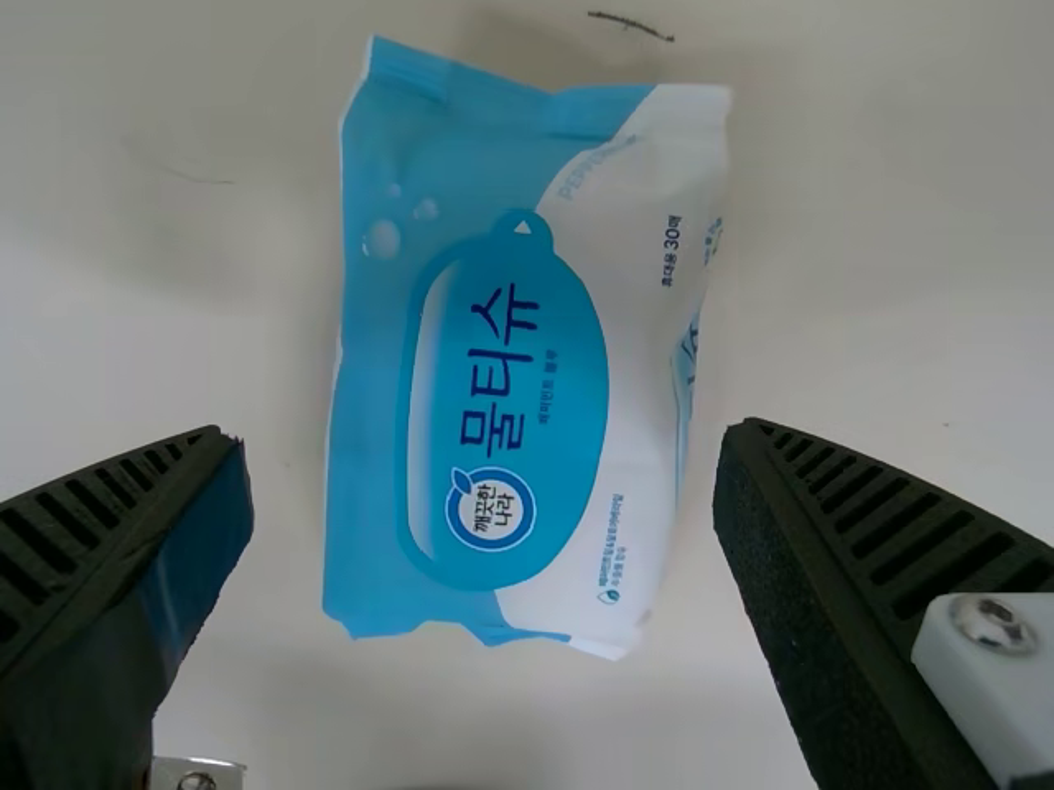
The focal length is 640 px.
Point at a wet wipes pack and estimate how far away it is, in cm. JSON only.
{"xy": [532, 231], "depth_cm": 11.9}
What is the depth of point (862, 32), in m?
0.163
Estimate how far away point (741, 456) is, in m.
0.105
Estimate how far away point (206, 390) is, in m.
0.183
